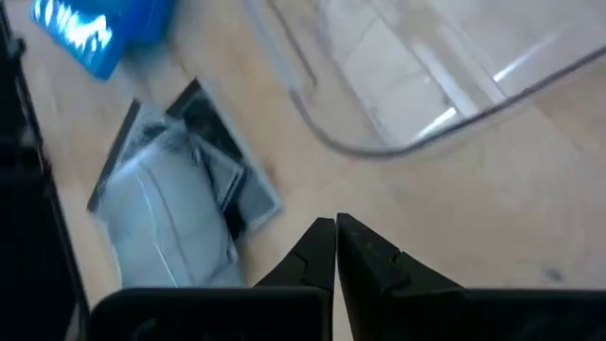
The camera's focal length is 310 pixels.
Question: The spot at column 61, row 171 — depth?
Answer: About 36.2 cm from the camera.

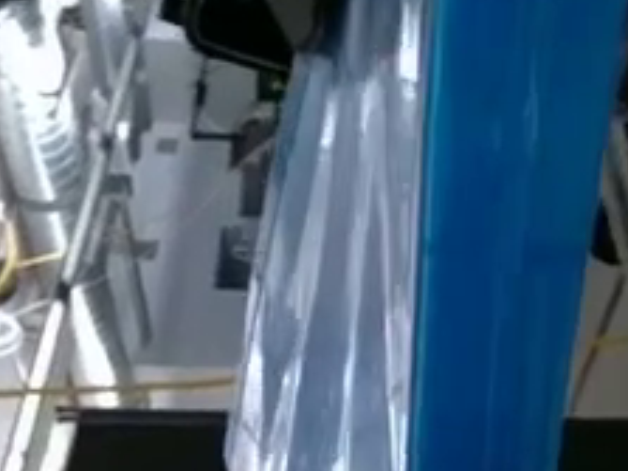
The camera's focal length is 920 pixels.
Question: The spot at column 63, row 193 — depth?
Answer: About 476.4 cm from the camera.

